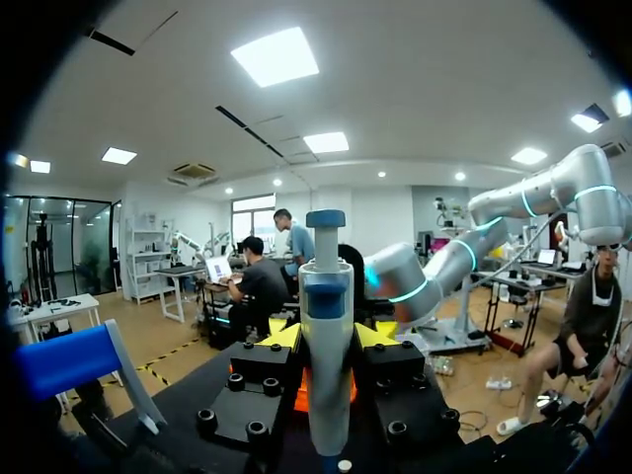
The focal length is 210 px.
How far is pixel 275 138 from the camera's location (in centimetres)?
270.0

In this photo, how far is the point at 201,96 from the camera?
55.67 inches

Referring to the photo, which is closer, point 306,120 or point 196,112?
point 196,112

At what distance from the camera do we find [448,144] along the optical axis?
2667 mm

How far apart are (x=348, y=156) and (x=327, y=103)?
1.645m

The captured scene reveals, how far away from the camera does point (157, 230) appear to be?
3450mm

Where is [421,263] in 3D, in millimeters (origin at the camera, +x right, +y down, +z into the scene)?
(2232, 377, 4588)

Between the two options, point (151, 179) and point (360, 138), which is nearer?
point (360, 138)

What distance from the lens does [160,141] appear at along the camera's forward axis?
1.963 metres

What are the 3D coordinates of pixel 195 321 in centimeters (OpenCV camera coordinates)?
(-193.2, 109.3, 251.1)

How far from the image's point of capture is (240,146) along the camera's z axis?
9.108 feet

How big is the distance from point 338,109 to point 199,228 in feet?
15.707

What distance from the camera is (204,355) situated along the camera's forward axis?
5.571 ft

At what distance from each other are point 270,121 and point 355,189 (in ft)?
10.951

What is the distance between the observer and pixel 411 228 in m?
5.012

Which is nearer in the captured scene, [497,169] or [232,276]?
[232,276]

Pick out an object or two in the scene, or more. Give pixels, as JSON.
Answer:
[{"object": "upright white-and-blue plastic pipette", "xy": [328, 345]}]

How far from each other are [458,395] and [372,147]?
11.382 feet
